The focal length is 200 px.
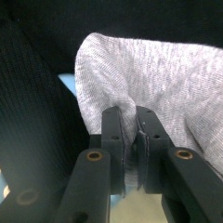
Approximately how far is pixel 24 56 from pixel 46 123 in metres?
0.042

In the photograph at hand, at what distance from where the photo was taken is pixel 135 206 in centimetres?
13.1

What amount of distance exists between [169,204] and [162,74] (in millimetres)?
59

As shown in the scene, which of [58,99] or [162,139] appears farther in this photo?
[58,99]

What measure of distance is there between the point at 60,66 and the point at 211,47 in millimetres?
86

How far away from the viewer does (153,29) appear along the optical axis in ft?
0.378

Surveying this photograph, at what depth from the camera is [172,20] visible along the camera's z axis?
0.111m

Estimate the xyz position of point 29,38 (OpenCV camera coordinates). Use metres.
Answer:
(-0.051, -0.045, 0.124)

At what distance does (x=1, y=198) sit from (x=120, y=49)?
0.087 meters

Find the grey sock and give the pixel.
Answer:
(191, 101)

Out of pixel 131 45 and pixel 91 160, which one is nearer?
pixel 91 160

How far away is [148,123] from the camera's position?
0.292 feet

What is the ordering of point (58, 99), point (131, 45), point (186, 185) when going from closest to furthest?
1. point (186, 185)
2. point (131, 45)
3. point (58, 99)

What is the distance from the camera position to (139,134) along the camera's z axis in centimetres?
8.6

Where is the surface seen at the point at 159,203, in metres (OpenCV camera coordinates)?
(0.030, 0.057, 0.125)

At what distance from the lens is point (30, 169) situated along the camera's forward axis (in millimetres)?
101

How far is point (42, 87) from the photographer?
4.66 inches

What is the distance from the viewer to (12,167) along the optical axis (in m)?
0.097
